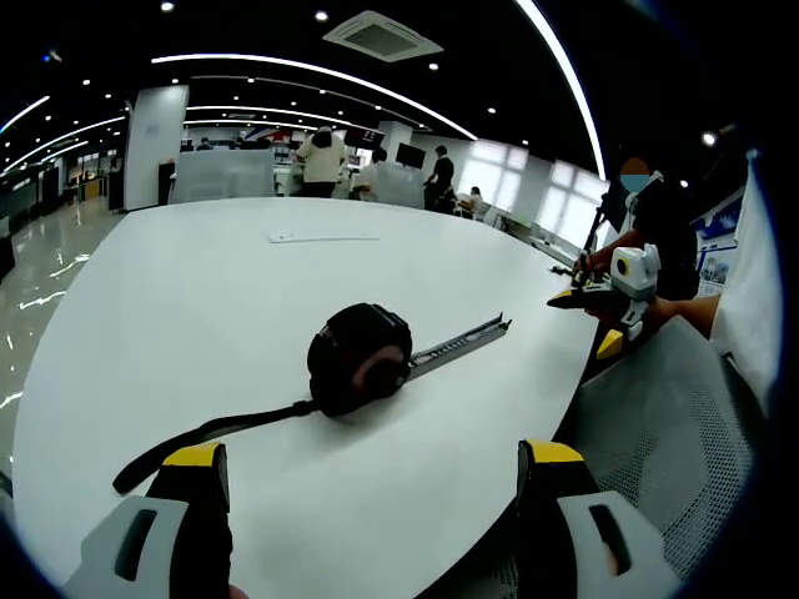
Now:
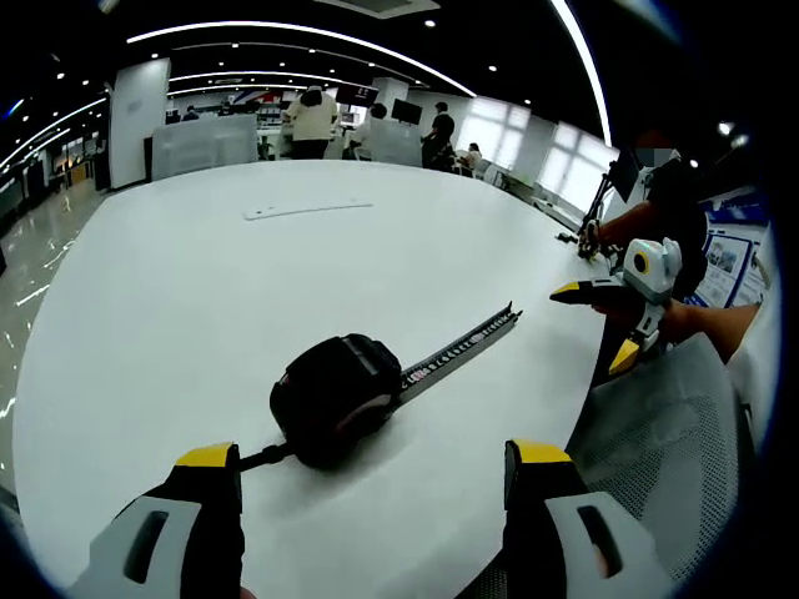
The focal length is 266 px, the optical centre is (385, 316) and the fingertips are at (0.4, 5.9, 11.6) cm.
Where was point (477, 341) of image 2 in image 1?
[472, 340]
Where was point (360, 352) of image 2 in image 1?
[381, 312]
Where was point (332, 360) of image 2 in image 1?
[359, 316]
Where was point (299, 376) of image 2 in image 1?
[336, 327]
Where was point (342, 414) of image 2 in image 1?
[365, 356]
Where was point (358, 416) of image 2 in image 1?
[378, 364]
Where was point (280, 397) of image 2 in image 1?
[319, 346]
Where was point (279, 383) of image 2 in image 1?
[319, 335]
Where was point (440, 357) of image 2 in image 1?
[440, 349]
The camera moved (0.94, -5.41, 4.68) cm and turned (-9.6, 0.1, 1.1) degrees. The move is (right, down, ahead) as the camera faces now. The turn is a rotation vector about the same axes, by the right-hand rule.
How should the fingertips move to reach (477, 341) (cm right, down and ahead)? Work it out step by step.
Same point in image 1: (472, 340)
Lens distortion: small
Without the rotation = (472, 340) rotated by (9.6, -0.1, -1.1) degrees = (471, 294)
Parallax in y = 294 - 341 = -47 px
Pixels from centre = 294 - 316 = -22 px
Depth = (focal length * move down - pixels from centre * move ahead) / parallax = (266 * (-5.41) - (-22) * 4.68) / (-47) = (-1439.06 - (-102.96)) / (-47) = -1336.1 / (-47) = 28.4 cm
Right of the camera ≈ 10.4 cm
Down from the camera ≈ 2.8 cm
Offset = (right, down, depth) - fingertips = (10.4, 2.8, 28.4) - (0.4, 5.9, 11.6) = (10.0, -3.1, 16.8) cm
Between the fingers? no
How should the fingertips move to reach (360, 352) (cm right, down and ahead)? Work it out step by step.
Same point in image 1: (381, 312)
Lens distortion: small
Without the rotation = (381, 312) rotated by (9.6, -0.1, -1.1) degrees = (380, 267)
Parallax in y = 267 - 352 = -85 px
Pixels from centre = 267 - 316 = -49 px
Depth = (focal length * move down - pixels from centre * move ahead) / parallax = (266 * (-5.41) - (-49) * 4.68) / (-85) = (-1439.06 - (-229.32)) / (-85) = -1209.74 / (-85) = 14.2 cm
Right of the camera = (x - centre x) * depth / focal length = (360 - 385) * 14.2 / 266 = -1.3 cm
Down from the camera = (y - centre y) * depth / focal length = (352 - 316) * 14.2 / 266 = 1.9 cm
Offset = (right, down, depth) - fingertips = (-1.3, 1.9, 14.2) - (0.4, 5.9, 11.6) = (-1.7, -4.0, 2.6) cm
Between the fingers? no
